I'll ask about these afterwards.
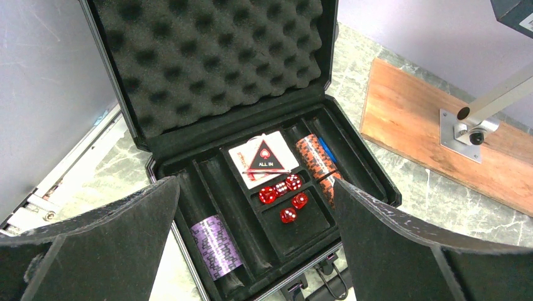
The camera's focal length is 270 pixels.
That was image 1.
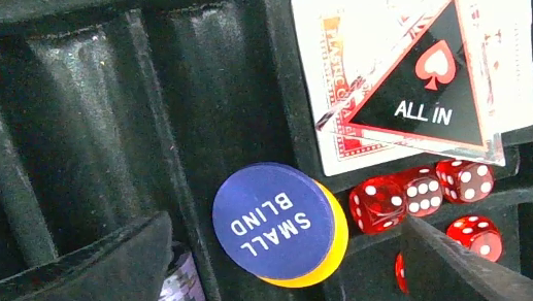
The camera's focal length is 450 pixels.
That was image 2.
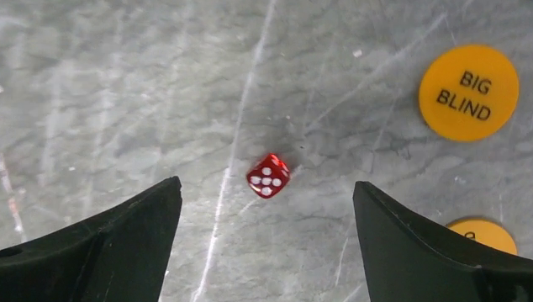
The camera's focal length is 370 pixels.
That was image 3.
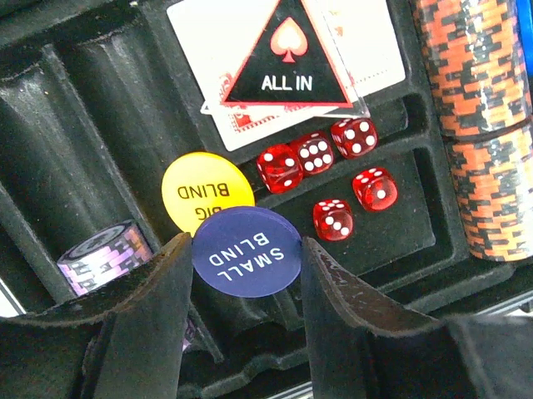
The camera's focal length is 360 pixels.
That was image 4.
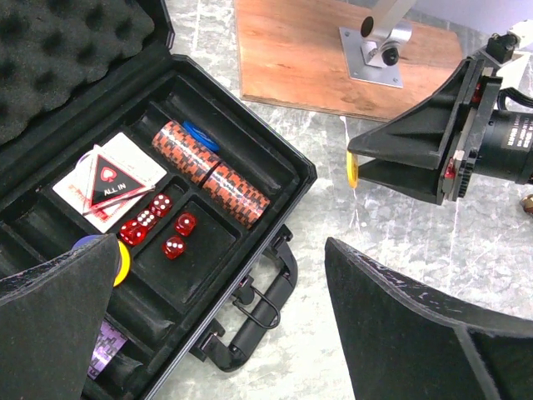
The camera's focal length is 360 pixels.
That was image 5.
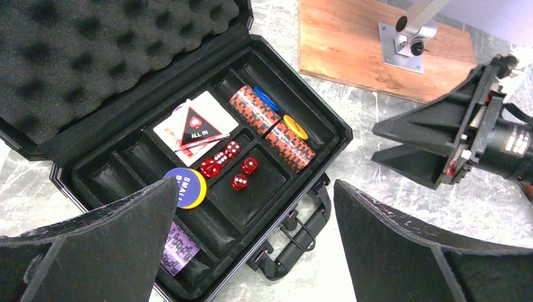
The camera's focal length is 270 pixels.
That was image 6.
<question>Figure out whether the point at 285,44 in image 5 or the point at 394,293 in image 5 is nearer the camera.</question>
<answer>the point at 394,293 in image 5</answer>
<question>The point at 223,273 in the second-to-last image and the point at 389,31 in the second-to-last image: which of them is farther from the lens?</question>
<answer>the point at 389,31 in the second-to-last image</answer>
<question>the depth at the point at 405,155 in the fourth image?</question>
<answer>about 0.198 meters</answer>
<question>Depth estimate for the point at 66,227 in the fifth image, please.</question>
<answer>about 0.323 meters</answer>
